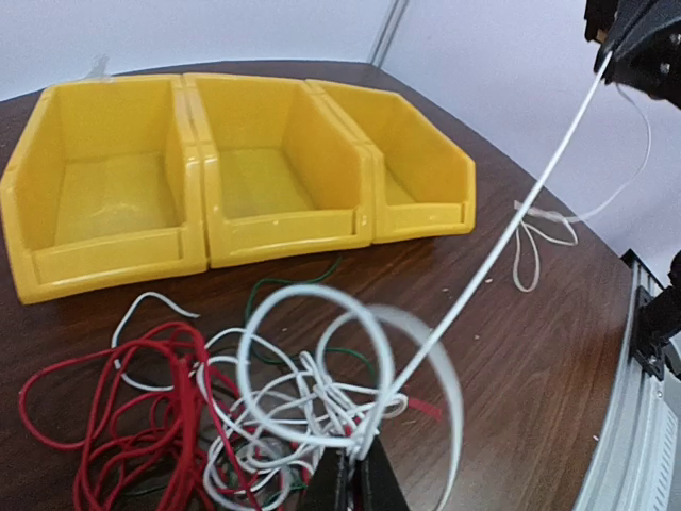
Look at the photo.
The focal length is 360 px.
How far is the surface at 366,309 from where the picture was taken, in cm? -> Roughly 25.7 cm from the viewpoint.
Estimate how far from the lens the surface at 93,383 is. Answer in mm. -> 158 mm from the camera.
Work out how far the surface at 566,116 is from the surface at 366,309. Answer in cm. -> I'd say 55.9 cm.
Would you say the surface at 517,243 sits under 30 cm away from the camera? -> nope
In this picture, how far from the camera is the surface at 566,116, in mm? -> Somewhere near 531 mm.
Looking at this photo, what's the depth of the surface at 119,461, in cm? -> About 13.5 cm.
